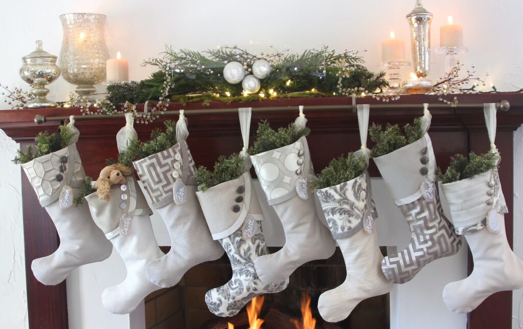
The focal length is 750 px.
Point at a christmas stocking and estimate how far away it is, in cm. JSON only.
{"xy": [353, 238], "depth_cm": 249.7}
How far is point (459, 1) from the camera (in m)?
2.774
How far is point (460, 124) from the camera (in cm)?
264.4
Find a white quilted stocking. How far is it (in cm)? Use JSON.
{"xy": [291, 211], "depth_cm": 254.5}
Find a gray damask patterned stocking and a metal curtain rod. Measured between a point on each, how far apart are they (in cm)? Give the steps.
Gray damask patterned stocking: at (237, 242), depth ≈ 259.5 cm
Metal curtain rod: at (283, 108), depth ≈ 257.1 cm
Gap across the image ≈ 49.3 cm
Depth gap = 259.5 - 257.1 = 2.4 cm
Straight-line distance = sqrt(gap across the image^2 + depth gap^2) = sqrt(49.3^2 + 2.4^2) = 49.4 cm
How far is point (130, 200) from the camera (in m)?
2.665
